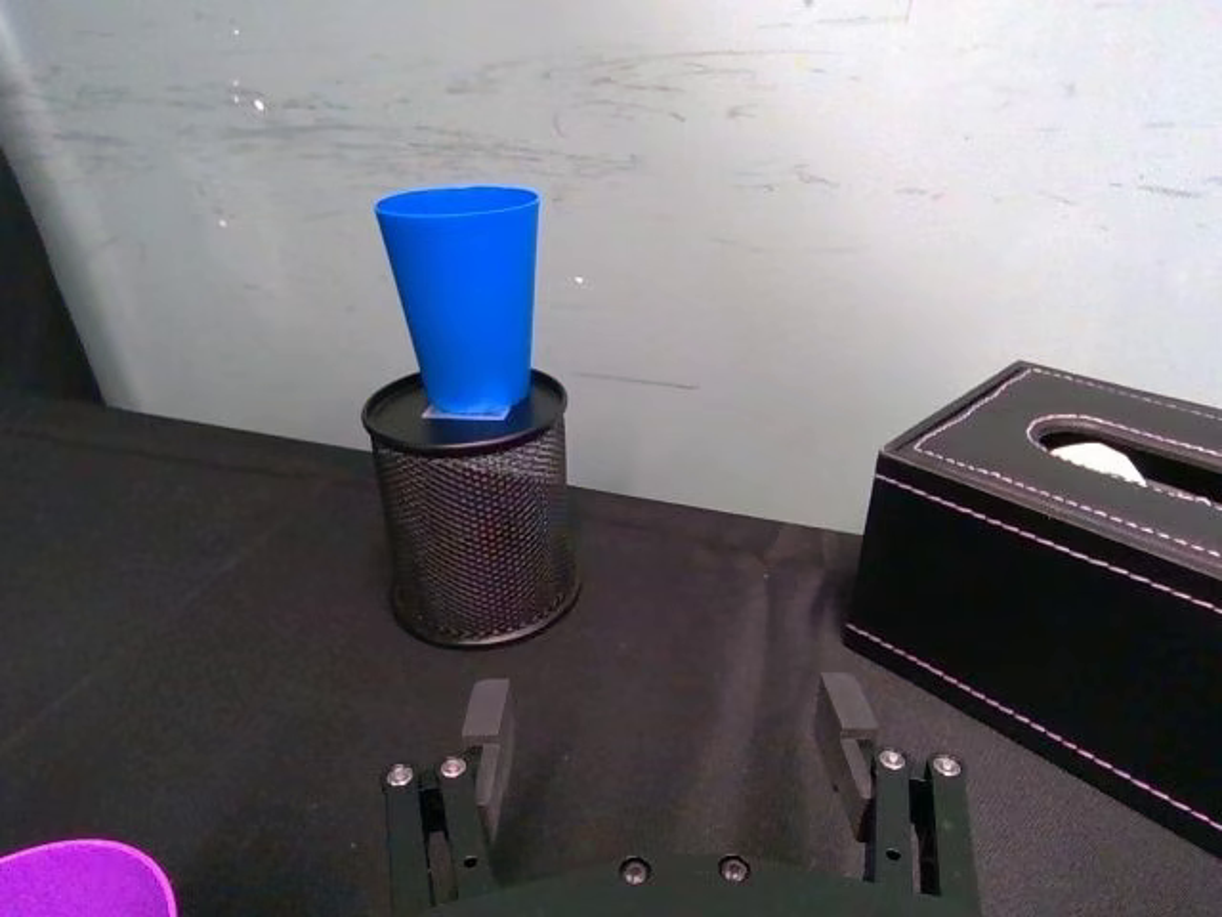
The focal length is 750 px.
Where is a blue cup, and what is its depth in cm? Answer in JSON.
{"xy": [461, 291], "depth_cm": 27.8}
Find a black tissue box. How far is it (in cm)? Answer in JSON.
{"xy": [1051, 574], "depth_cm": 24.3}
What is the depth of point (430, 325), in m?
0.29
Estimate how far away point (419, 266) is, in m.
0.28
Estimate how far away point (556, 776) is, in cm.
26.5
